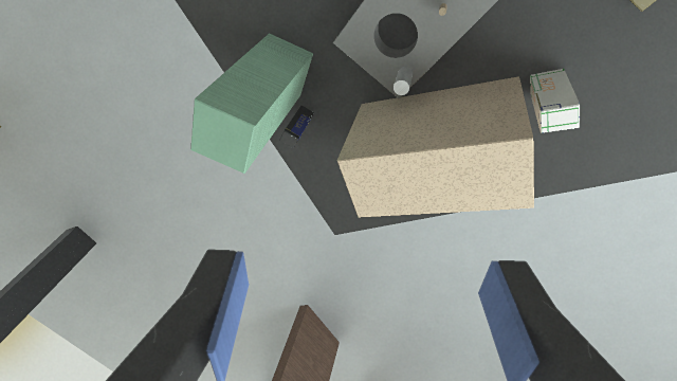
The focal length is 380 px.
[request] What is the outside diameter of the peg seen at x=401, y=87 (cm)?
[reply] 1.3
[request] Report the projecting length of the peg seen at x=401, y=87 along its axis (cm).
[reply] 2.9
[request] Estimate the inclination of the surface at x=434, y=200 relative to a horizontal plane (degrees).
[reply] 0
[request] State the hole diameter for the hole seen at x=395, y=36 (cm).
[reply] 3.7
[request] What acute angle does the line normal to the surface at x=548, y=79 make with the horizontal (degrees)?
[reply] 0
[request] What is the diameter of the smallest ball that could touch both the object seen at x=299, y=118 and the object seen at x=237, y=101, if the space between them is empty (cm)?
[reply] 1.1
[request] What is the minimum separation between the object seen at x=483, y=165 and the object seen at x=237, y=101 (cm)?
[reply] 6.4
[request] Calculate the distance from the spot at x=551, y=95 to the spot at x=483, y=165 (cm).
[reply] 8.0
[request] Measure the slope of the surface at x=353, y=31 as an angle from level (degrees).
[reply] 0
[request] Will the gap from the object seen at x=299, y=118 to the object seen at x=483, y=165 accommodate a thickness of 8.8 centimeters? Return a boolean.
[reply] False
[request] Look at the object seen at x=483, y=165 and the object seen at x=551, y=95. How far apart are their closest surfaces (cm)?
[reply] 0.8
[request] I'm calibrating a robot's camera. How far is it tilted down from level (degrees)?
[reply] 47
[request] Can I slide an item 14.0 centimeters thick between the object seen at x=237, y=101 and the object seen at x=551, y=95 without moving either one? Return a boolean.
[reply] True
